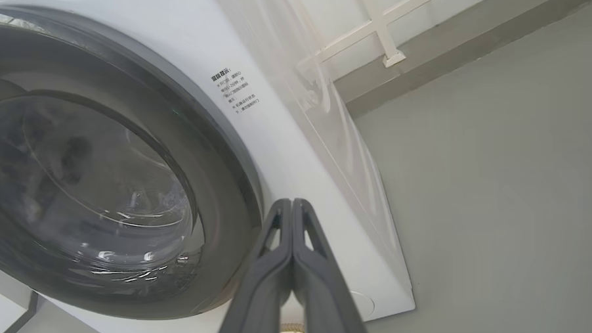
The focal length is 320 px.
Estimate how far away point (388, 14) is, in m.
1.01
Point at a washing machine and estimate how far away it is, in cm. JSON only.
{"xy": [107, 108], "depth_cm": 32.0}
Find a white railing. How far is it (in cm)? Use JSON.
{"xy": [380, 17], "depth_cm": 101.4}
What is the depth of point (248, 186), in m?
0.34
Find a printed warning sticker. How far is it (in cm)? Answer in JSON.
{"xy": [229, 79], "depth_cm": 31.1}
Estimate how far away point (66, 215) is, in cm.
49.9
